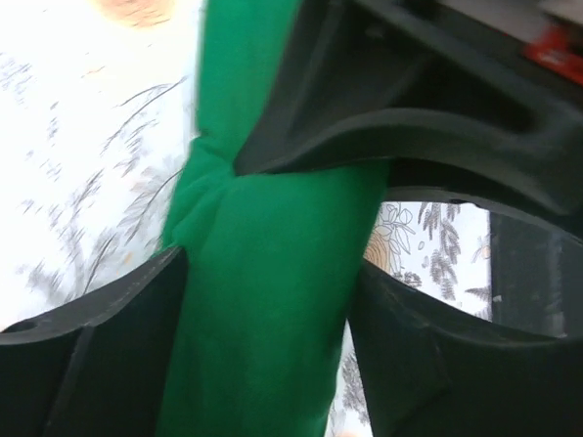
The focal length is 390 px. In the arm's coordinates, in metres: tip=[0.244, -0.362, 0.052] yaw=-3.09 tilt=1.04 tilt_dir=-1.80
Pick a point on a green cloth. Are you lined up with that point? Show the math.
Green cloth: at (274, 244)
Where the gripper would land if lowered straight down: (261, 258)
Offset right in the image ~ -0.011 m (measured in the arm's xy plane; from this camera angle, the point appears right of the landing spot)
Offset up in the image ~ 0.006 m
Image right, in the arm's axes = (cos(yaw), sin(yaw)) = (cos(-3.09), sin(-3.09)) = (-0.999, -0.052)
Image up, in the arm's axes = (-sin(yaw), cos(yaw)) = (0.052, -0.999)
Move = offset right * image right + offset up * image up = -0.011 * (-0.999, -0.052) + 0.006 * (0.052, -0.999) = (0.011, -0.005) m
Goal = tip + move = (0.244, -0.362) + (0.011, -0.005) = (0.255, -0.367) m
Length of the move = sqrt(0.011**2 + (-0.005)**2) = 0.012 m
Lined up (within 0.02 m)? 0.012 < 0.02, so yes
